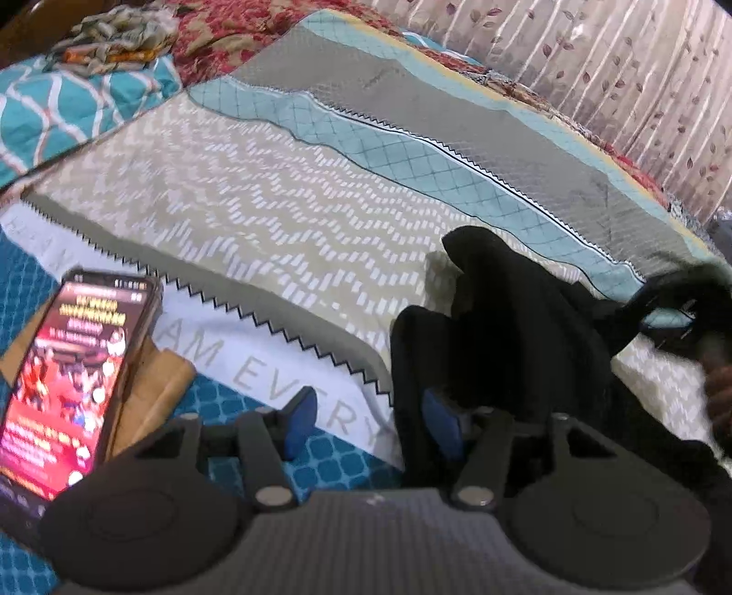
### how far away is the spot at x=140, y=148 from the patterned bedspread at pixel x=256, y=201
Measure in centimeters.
About 18.4 centimeters, straight-line.

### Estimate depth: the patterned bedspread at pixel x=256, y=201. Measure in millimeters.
Close to 269 millimeters.

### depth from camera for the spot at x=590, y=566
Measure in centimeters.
Estimated at 3.5 centimeters.

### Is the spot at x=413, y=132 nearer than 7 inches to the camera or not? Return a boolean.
False

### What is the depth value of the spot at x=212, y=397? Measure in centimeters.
The spot at x=212, y=397 sits about 15.0 centimeters away.

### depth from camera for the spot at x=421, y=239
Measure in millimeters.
It's roughly 303 millimeters from the lens.

